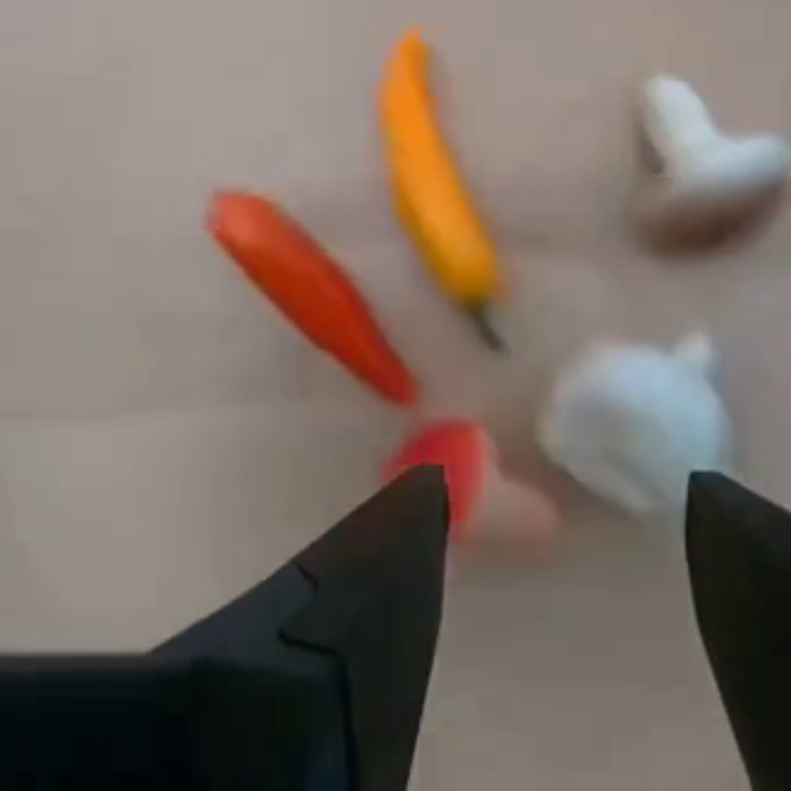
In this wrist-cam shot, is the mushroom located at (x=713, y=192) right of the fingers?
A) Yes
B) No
A
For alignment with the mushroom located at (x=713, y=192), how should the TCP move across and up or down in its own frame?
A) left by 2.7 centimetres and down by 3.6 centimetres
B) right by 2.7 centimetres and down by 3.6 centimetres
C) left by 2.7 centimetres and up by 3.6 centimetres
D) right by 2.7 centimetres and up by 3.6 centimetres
D
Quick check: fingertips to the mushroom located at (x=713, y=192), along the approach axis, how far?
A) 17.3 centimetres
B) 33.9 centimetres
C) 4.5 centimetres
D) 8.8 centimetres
C
